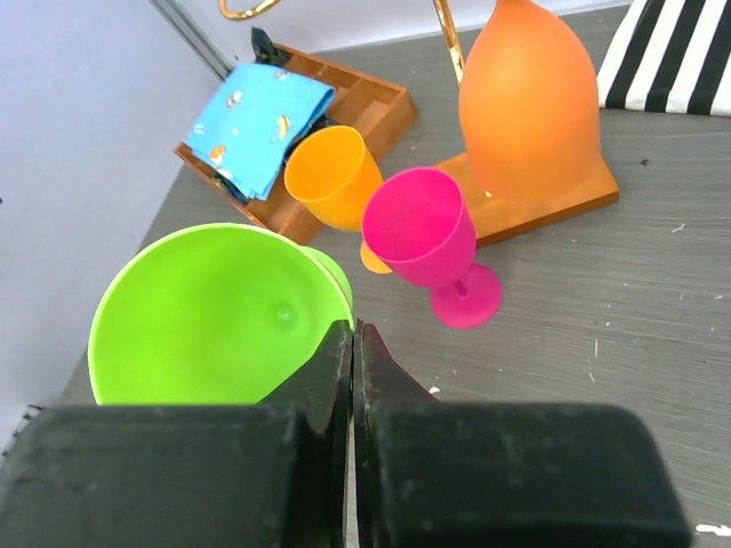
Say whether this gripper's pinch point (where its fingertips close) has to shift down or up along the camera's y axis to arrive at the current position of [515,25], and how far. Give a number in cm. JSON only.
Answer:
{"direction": "up", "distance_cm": 14.1}

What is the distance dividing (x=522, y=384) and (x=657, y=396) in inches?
4.13

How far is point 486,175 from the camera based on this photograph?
0.291m

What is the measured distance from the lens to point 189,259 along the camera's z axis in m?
0.148

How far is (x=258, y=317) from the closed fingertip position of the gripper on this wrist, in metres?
0.053

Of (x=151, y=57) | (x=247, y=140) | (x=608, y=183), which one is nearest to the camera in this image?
(x=608, y=183)

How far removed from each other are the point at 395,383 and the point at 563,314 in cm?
37.8

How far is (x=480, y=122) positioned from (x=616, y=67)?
36.1cm

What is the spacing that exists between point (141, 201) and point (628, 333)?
2.621 feet

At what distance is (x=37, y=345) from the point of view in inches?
28.17

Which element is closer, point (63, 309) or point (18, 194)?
point (18, 194)

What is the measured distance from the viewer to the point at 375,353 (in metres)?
0.111

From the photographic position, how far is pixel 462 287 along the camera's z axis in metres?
0.460

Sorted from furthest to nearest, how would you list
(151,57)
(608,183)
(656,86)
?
(151,57)
(656,86)
(608,183)

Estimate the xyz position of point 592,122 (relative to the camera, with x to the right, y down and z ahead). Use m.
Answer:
(0.132, -0.089, 0.253)

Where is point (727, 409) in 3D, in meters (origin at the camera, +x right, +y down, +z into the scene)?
(0.280, 0.099, 0.338)

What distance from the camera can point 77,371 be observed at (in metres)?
0.709

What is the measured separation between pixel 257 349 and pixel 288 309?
2.1 cm

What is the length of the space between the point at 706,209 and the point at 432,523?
493mm

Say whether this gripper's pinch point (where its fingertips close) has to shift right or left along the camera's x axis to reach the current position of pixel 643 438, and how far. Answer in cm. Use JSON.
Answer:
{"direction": "right", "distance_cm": 2.3}

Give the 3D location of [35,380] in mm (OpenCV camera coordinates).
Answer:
(-526, 165, 721)

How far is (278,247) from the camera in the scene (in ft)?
0.485

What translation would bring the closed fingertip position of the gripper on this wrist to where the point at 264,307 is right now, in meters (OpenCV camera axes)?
(-0.037, -0.006, 0.036)

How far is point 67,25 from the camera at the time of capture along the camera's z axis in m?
0.692

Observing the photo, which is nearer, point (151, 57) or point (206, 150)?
point (206, 150)

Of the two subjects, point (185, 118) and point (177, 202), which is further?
point (185, 118)

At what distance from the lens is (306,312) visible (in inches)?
7.33
